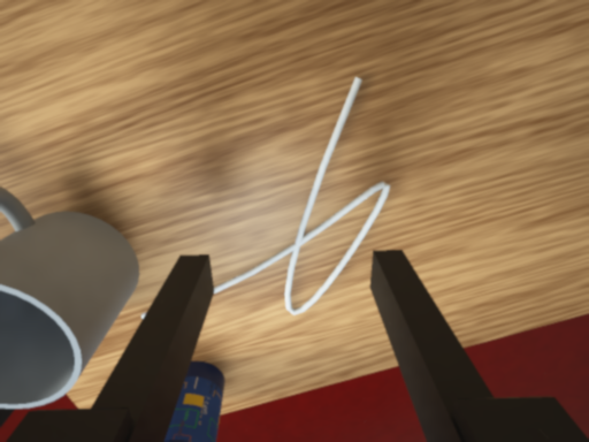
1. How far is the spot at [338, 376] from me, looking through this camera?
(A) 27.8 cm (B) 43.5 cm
(A)
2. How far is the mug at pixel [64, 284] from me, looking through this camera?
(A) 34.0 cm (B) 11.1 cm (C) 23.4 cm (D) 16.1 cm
(D)
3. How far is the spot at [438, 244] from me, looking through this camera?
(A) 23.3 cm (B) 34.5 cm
(A)
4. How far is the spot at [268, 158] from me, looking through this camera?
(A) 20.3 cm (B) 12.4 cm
(A)
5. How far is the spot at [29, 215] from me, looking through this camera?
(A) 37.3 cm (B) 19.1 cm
(B)
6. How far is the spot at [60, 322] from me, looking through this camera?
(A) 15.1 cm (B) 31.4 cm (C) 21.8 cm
(A)
